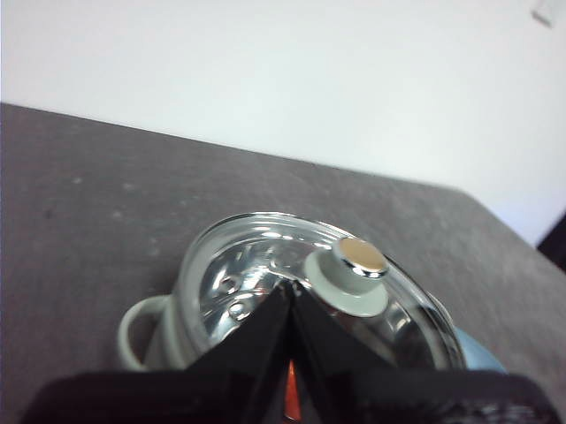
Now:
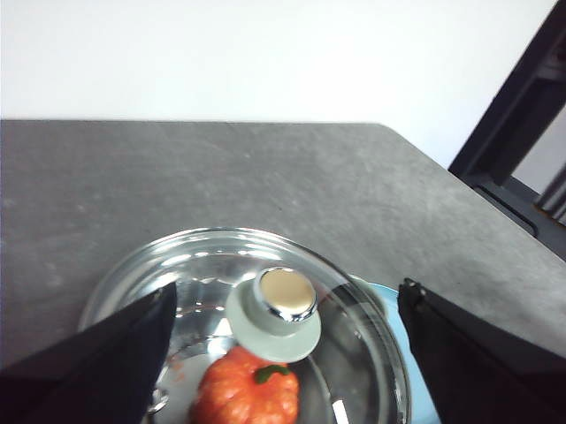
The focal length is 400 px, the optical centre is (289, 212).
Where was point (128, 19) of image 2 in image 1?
[249, 62]
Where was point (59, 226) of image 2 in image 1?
[164, 212]
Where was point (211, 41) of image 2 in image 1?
[312, 88]
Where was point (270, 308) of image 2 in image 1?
[346, 263]
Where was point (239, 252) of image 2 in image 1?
[315, 243]
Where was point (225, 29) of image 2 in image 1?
[326, 80]
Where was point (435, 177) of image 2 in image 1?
[515, 247]
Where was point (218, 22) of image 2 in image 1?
[321, 73]
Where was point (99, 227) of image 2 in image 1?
[194, 220]
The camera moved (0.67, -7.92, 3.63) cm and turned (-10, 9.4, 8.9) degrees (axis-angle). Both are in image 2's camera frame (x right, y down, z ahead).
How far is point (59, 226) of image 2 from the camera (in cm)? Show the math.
Match in image 1: (164, 212)
Lens distortion: small
Corrected for the turn = (164, 212) rotated by (10, -9.4, -8.9) degrees = (82, 166)
Shift in y = 166 − 226 = -60 px
Pixels from centre = 166 − 212 = -46 px
Depth = (focal length × move down − pixels from centre × move ahead) ÷ shift = (400 × (-7.92) − (-46) × 3.63) ÷ (-60) = (-3168 − (-166.98)) ÷ (-60) = -3001.02 ÷ (-60) = 50.0 cm
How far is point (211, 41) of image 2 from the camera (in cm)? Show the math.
Match in image 1: (312, 88)
Lens distortion: small
Corrected for the turn = (312, 88) rotated by (10, -9.4, -8.9) degrees = (219, 8)
Shift in y = 8 − 41 = -33 px
Pixels from centre = 8 − 212 = -204 px
Depth = (focal length × move down − pixels from centre × move ahead) ÷ shift = (400 × (-7.92) − (-204) × 3.63) ÷ (-33) = (-3168 − (-740.52)) ÷ (-33) = -2427.48 ÷ (-33) = 73.6 cm
